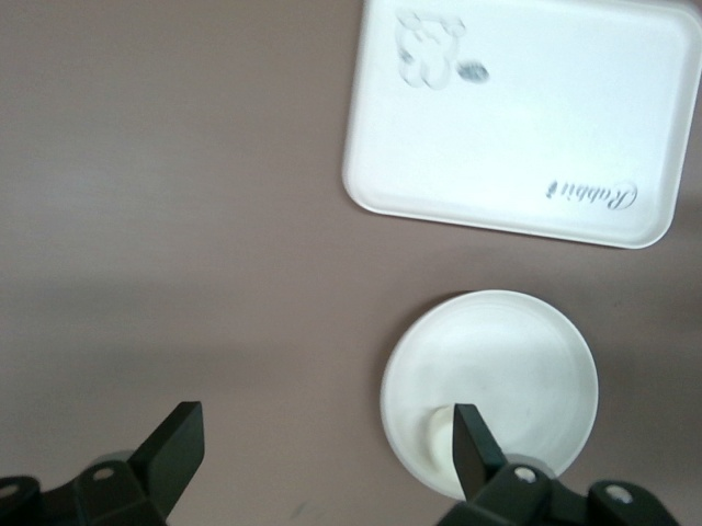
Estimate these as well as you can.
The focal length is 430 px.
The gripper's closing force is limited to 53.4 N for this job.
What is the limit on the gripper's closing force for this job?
The closing force is limited to 53.4 N.

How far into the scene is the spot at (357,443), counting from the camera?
~40.7 cm

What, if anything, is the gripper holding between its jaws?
The jaws are spread apart, and the gripper is not holding anything between them.

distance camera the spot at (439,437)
~40.4 cm

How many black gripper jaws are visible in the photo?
Two black gripper jaws are visible.

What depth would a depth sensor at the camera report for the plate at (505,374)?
~40.5 cm

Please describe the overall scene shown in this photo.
The photo shows a plain brownish-grey surface with a white rectangular tray, which bears a faint animal drawing and the word "Rabbit" printed upside down. Below the tray is a round white dish with a small pale, rounded object on it. Black gripper jaws extend into view from the bottom edge.

